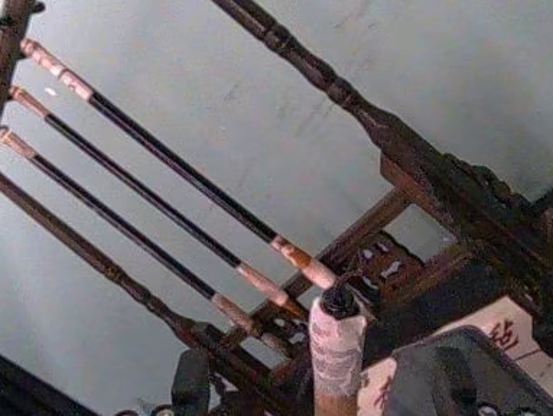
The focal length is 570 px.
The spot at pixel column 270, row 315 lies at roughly 400 mm from the camera.
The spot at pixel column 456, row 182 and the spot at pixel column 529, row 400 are 105 mm apart.
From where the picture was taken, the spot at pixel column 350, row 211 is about 482 mm away.
